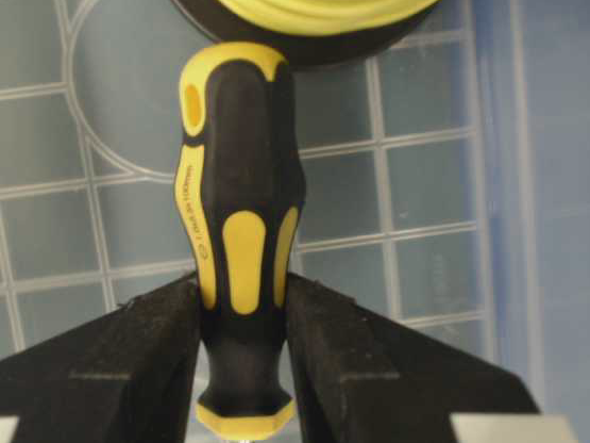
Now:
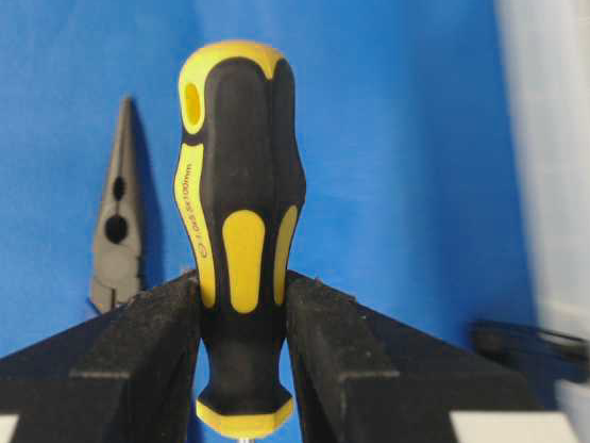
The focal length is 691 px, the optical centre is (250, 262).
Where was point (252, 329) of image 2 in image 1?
moved
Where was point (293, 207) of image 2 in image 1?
moved
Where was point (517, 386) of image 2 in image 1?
on the gripper
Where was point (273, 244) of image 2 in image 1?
moved
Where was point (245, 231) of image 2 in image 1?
moved
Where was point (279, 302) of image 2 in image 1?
moved
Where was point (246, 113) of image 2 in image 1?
moved
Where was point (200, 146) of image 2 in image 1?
moved
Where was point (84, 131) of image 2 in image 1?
out of view
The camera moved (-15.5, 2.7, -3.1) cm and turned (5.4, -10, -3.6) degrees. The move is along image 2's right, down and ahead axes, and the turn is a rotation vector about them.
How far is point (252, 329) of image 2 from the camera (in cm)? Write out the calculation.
Match in image 1: it moved, so can't triangulate
Depth ≈ 13.5 cm
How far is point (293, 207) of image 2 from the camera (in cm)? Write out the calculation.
Match in image 1: it moved, so can't triangulate
Depth ≈ 13.1 cm
